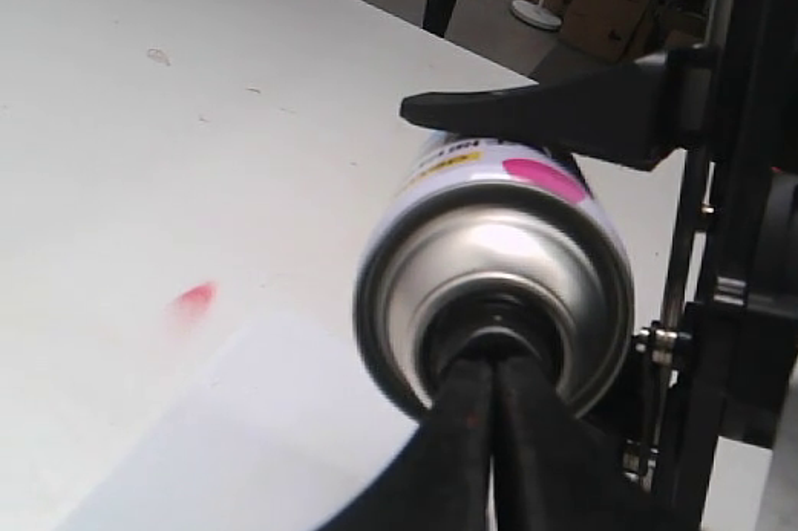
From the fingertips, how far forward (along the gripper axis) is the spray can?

about 3.0 centimetres

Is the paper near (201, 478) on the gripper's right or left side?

left

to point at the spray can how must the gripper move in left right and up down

right 0.0 centimetres, up 1.8 centimetres

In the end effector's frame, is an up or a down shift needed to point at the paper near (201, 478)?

down

